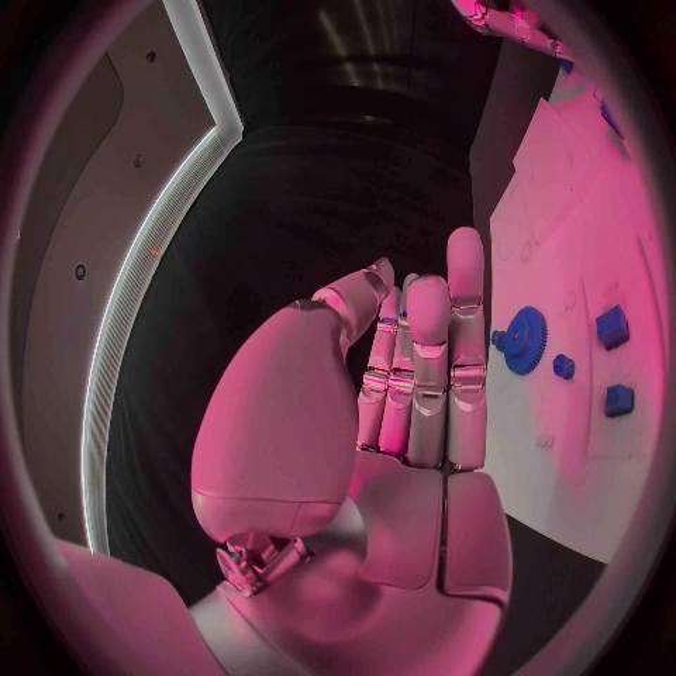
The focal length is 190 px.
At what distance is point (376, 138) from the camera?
712 mm

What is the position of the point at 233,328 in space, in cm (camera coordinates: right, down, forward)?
(-39.5, -2.8, 63.3)

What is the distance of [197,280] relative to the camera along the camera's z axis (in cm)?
72.0

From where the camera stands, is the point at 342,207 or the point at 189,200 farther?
the point at 189,200

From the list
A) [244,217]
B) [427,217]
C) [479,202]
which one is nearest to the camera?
[479,202]

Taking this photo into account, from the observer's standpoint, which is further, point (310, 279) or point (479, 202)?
point (310, 279)

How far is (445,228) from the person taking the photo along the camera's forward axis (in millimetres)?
570

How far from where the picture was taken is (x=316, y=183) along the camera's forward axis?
0.697 m

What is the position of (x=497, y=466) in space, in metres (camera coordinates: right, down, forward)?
(0.173, 0.113, 0.146)

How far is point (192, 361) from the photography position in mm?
646

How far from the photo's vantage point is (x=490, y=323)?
0.812ft

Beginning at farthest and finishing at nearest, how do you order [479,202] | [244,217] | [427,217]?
[244,217] → [427,217] → [479,202]

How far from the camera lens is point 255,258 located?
673 mm

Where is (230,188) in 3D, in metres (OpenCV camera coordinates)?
(-0.610, -0.667, 0.822)

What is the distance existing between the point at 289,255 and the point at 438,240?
0.526 metres

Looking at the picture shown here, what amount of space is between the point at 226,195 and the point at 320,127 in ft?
1.950

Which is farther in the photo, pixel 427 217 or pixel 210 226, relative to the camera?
pixel 210 226

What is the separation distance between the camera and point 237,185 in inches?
31.98

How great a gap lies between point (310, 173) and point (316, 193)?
121 millimetres

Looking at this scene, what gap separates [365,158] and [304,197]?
30.9 cm

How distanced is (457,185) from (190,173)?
154.2 cm

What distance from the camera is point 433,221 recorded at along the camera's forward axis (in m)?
0.582

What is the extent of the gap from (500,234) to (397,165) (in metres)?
0.611
